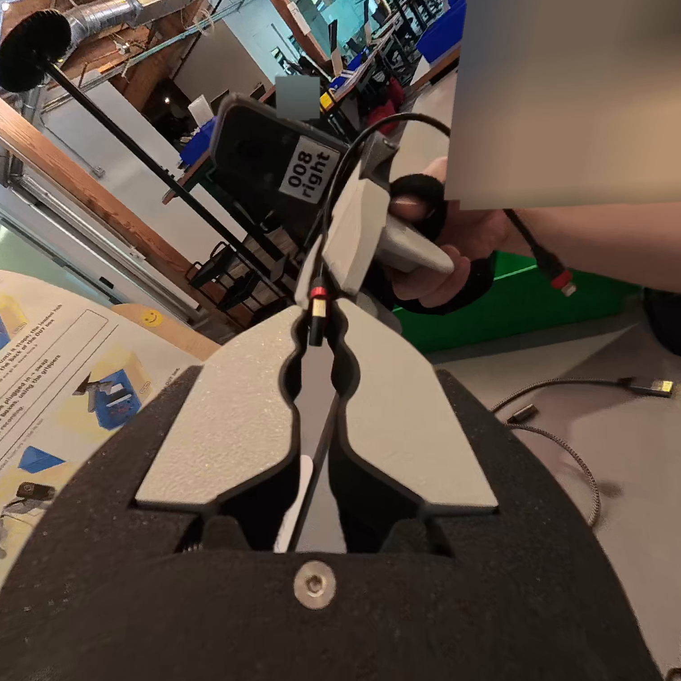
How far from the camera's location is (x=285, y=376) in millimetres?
92

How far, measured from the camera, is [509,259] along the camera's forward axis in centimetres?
54.4

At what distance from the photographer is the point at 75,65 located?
12.584 ft

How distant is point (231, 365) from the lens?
0.307ft

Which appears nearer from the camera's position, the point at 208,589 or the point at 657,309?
the point at 208,589

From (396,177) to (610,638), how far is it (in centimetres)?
128.4

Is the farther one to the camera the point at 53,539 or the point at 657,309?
the point at 657,309

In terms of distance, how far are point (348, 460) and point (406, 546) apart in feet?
0.060

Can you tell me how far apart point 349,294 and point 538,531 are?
0.288 ft

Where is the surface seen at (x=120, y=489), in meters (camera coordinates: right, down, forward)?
(-0.040, 0.027, 0.063)

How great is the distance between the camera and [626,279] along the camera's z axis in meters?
0.294

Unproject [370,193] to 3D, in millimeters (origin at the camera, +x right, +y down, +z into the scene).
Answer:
(12, -61, 149)

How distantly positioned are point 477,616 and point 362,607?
0.015m

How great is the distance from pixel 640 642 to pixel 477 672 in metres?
0.025

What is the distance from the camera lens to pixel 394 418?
81 mm

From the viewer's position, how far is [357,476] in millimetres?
71

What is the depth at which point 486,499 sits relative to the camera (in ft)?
0.220

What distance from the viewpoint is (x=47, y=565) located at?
0.173 feet

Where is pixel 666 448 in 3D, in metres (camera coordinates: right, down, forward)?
(0.251, 0.083, 0.297)

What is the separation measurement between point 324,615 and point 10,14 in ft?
17.187
